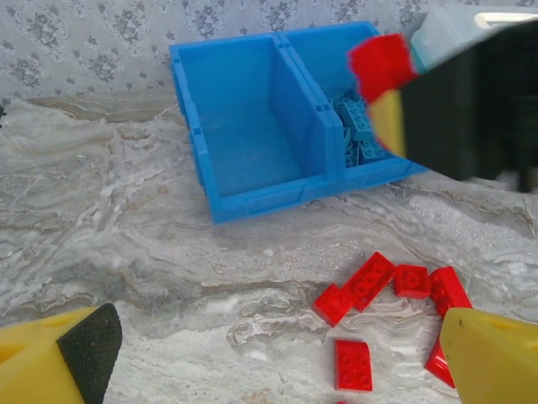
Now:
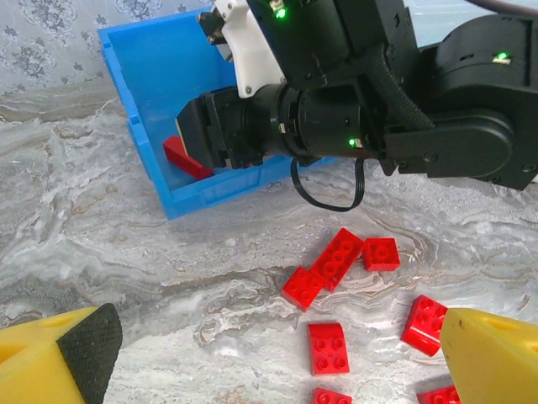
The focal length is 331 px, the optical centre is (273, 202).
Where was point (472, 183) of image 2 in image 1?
[509, 223]
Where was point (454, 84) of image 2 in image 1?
moved
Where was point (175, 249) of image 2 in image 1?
[216, 253]
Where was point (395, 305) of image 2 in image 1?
[421, 333]
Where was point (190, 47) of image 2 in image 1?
[248, 67]
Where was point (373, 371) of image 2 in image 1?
[395, 394]
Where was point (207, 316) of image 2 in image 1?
[240, 319]
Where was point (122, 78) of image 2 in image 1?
[188, 92]
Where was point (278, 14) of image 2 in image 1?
moved
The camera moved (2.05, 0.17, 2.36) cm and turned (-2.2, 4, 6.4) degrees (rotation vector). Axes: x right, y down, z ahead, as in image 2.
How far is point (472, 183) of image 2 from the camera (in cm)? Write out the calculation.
Match in image 1: (509, 223)
Lens distortion: small
With the camera's turn undone = (509, 223) rotated by (2.2, -4, -6.4) degrees = (476, 186)
Shift in x = 476 - 472 = 4 px, too small to triangulate
Depth: about 43.8 cm
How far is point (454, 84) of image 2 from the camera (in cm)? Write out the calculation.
Match in image 1: it moved, so can't triangulate
Depth: about 14.9 cm
